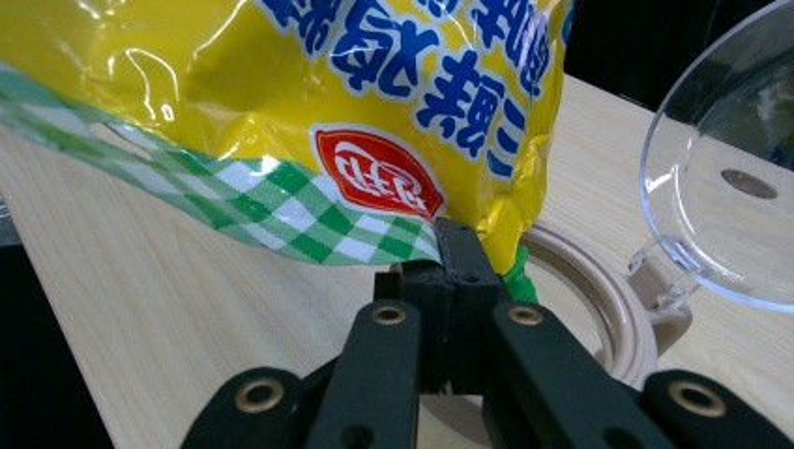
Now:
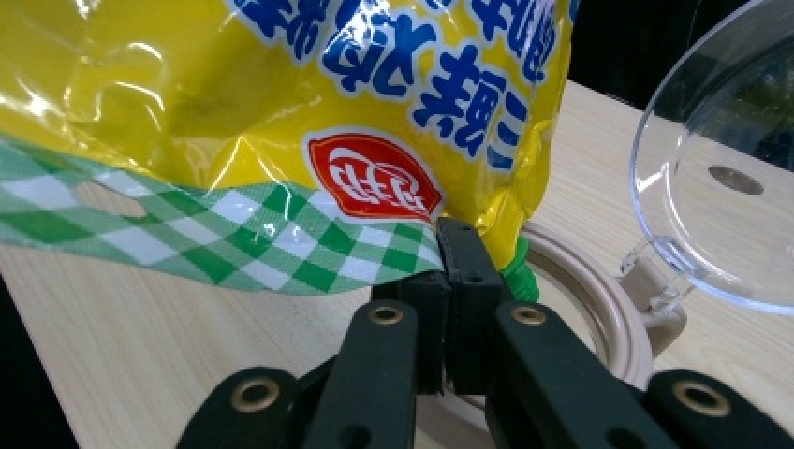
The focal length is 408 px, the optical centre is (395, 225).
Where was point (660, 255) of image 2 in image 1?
[666, 253]
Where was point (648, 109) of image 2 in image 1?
[660, 111]
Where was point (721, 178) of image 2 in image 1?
[734, 182]
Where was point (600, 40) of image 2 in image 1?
[613, 39]
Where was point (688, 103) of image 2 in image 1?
[699, 106]
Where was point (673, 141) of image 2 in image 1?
[683, 143]
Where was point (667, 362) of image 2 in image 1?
[672, 361]
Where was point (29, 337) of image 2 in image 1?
[55, 319]
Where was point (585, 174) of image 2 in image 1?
[595, 175]
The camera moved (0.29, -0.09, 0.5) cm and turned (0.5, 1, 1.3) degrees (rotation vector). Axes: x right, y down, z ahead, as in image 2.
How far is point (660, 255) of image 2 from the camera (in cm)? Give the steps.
Match in image 1: (666, 253)
Lens distortion: small
With the camera's turn undone = (666, 253) rotated by (-0.5, -1, -1.3) degrees = (657, 250)
Disparity in y = 250 - 255 = -5 px, too small to triangulate
Estimated depth ≈ 12.6 cm
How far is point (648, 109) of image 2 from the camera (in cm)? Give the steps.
Match in image 1: (660, 111)
Lens distortion: small
With the camera's turn undone = (660, 111) rotated by (-0.5, -1, -1.3) degrees = (647, 110)
Disparity in x = 647 - 648 = -1 px, too small to triangulate
Estimated depth ≈ 13.2 cm
